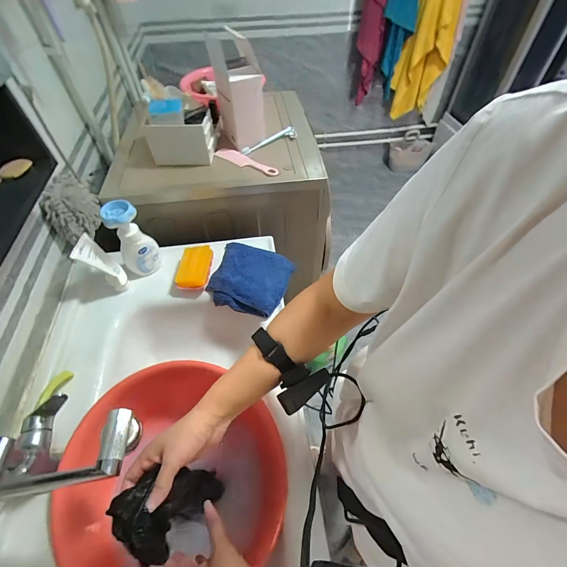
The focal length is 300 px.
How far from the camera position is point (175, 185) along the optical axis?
31.00 inches

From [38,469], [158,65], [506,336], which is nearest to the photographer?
[506,336]

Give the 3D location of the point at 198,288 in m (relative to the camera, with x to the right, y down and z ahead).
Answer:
(-0.205, 0.012, 0.732)

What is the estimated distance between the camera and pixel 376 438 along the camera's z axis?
1.193 feet

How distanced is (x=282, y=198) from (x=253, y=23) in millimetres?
1199

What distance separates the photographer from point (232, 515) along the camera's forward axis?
20.53 inches

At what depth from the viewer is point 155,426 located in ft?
1.958

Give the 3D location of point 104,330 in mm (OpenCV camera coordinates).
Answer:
(-419, 110, 706)

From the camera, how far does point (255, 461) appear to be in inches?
23.85

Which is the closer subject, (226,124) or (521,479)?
(521,479)

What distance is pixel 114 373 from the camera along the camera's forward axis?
710 mm

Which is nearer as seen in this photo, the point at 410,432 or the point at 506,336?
the point at 506,336

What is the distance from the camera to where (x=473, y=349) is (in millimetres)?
217

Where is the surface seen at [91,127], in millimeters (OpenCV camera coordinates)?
(-572, -465, 898)

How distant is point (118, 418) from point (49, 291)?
438mm

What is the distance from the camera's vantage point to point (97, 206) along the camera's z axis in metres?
0.736

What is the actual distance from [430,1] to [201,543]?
8.365 ft

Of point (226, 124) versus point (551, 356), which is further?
point (226, 124)

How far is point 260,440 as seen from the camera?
2.084 feet

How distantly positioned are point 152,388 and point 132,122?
1.169 metres

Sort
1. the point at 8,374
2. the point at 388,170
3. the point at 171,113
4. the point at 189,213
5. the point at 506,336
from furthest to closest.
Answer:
the point at 388,170
the point at 189,213
the point at 171,113
the point at 8,374
the point at 506,336

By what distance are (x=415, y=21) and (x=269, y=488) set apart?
2393mm

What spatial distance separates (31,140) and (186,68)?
145.0 cm
